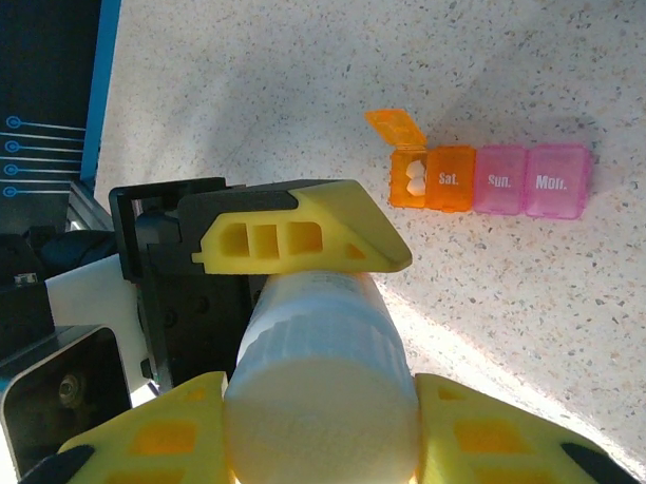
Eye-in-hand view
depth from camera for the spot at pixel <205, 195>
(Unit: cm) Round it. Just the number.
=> 13
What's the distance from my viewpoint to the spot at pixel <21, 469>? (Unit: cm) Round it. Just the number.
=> 9
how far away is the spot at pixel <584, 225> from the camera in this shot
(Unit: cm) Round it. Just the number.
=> 23
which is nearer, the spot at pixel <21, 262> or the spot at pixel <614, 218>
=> spot at pixel <21, 262>
